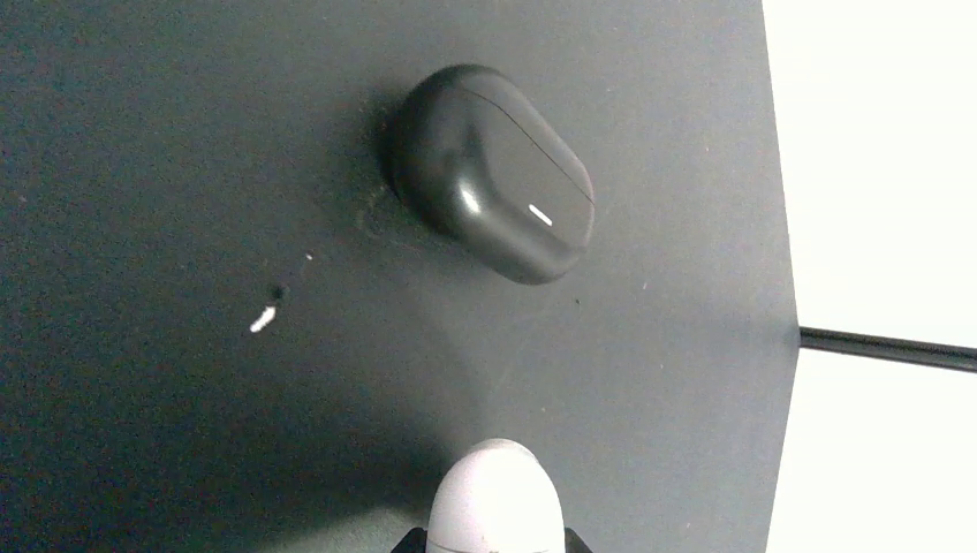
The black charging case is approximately 0.036 m in width.
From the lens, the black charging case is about 0.099 m away.
